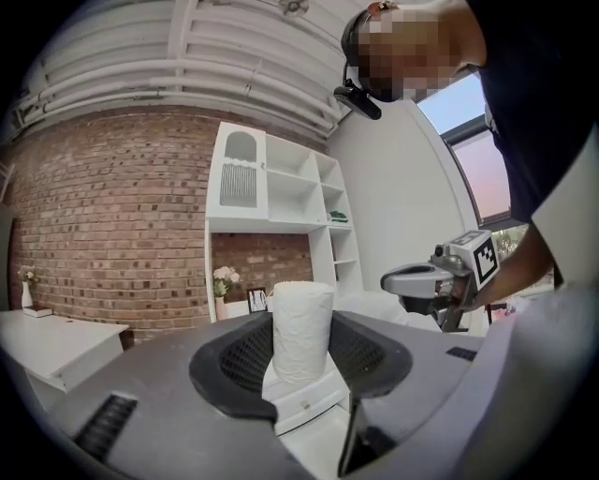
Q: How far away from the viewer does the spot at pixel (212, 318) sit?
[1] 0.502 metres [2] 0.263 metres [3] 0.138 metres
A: [1] 0.502 metres
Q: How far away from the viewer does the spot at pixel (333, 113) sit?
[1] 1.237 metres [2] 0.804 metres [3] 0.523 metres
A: [1] 1.237 metres
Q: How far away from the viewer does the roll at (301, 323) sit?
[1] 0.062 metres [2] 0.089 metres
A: [2] 0.089 metres
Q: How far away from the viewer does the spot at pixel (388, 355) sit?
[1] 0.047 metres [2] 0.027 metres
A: [1] 0.047 metres
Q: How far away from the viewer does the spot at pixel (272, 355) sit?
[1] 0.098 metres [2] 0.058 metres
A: [1] 0.098 metres
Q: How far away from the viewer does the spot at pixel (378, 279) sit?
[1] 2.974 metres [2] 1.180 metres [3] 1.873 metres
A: [2] 1.180 metres
